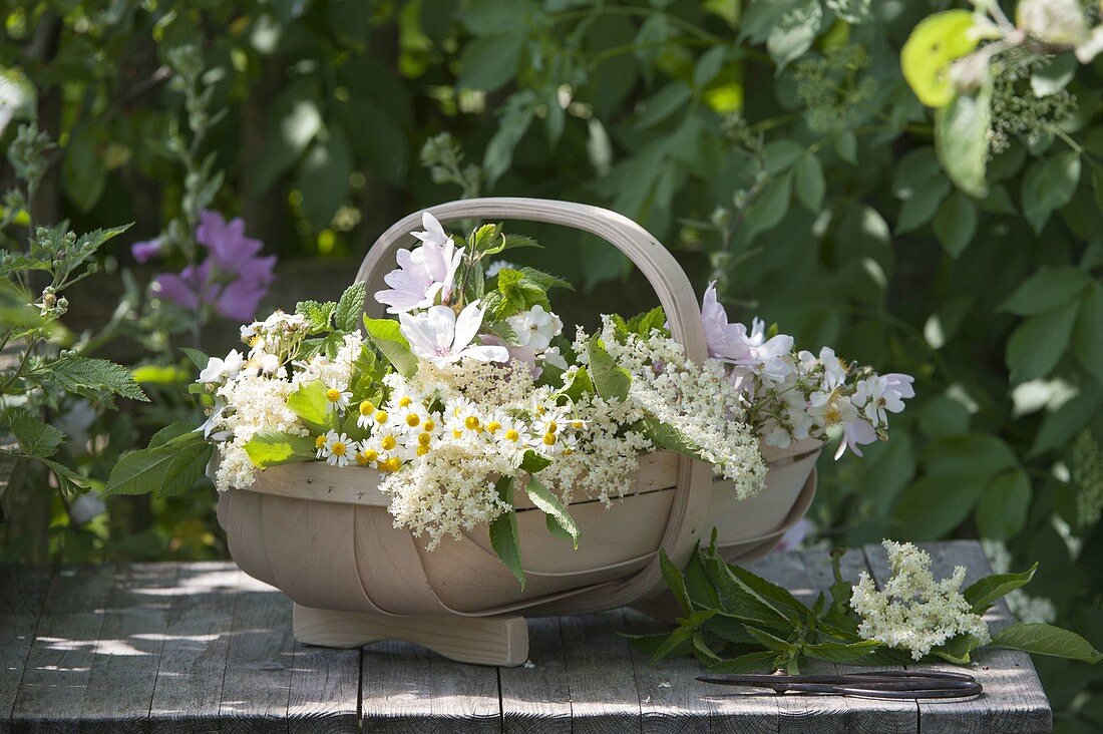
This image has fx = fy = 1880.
longest dimension the pair of scissors seen at 862,683
[A] 17.2 cm
[B] 30.5 cm
[A] 17.2 cm
need width of the basket handle seen at 668,297
[A] 14.5 cm
[B] 23.4 cm
[B] 23.4 cm
For a 50 cm opening, is the wooden chip basket seen at 465,573 narrow enough?
[A] No
[B] Yes
[B] Yes
